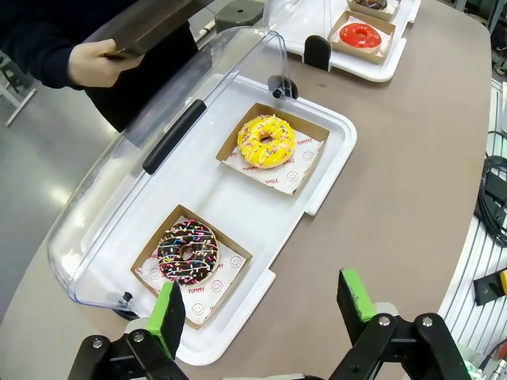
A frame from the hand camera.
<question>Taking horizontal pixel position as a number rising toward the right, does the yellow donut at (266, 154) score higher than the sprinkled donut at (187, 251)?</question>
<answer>yes</answer>
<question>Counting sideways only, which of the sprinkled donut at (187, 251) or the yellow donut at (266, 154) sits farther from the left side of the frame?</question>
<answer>the yellow donut</answer>
